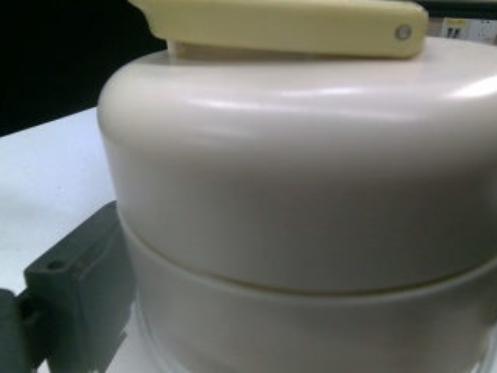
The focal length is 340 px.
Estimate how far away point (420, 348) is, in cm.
6.0
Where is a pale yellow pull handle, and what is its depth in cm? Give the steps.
Position in the image: (347, 27)
Edge pixels: (151, 28), (426, 28)
Size in pixels = 426 - 151 = 275 px
Actual size: about 4.5 cm
Depth = focal length * actual size / size in pixels = 340 * 4.5 / 275 = 5.6 cm
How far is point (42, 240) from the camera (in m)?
0.223
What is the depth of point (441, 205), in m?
0.047
